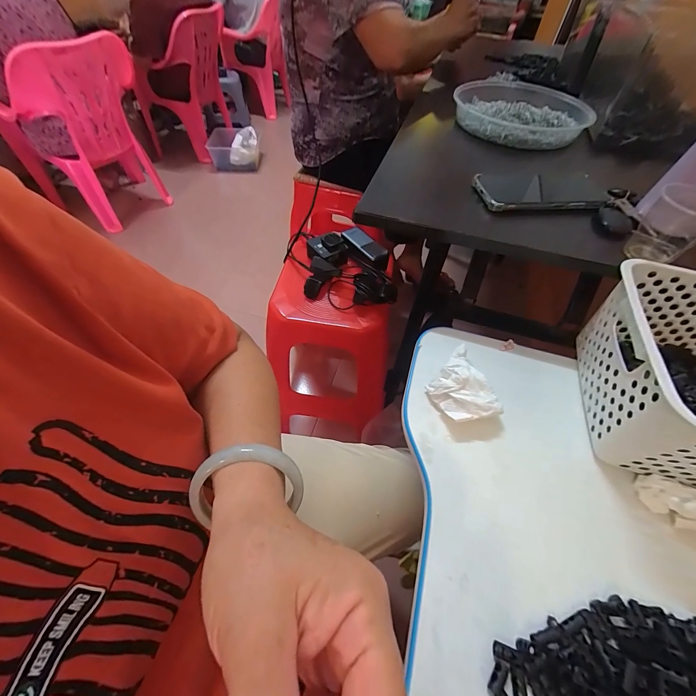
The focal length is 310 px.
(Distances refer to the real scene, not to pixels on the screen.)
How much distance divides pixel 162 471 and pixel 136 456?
2.1cm

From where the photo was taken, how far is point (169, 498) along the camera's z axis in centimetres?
21.6

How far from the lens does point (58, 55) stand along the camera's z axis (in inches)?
48.78

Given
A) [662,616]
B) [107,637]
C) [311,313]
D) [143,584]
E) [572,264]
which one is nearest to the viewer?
[107,637]

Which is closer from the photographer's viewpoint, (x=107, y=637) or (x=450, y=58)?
(x=107, y=637)

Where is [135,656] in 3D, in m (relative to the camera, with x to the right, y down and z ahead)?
(-0.128, 0.186, 0.188)

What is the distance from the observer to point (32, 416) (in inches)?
6.35

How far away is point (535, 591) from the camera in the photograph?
24.8 cm

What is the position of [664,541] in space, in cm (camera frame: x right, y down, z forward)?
(28.1, 17.2, 27.8)

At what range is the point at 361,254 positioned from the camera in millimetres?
725

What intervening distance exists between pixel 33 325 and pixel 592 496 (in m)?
0.449

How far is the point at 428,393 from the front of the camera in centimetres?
34.6

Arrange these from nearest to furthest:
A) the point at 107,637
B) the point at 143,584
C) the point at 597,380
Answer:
the point at 107,637 → the point at 143,584 → the point at 597,380

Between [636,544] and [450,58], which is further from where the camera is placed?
[450,58]

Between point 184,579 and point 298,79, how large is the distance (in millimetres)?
1061

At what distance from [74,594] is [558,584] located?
333 mm

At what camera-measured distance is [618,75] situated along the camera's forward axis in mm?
668

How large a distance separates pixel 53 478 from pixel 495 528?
32.0cm

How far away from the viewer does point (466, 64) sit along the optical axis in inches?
36.97

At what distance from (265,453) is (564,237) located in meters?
0.449

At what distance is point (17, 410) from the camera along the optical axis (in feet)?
0.514

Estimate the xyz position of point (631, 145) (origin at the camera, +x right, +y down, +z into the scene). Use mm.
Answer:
(496, -356, 548)

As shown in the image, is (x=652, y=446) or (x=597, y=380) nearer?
(x=652, y=446)
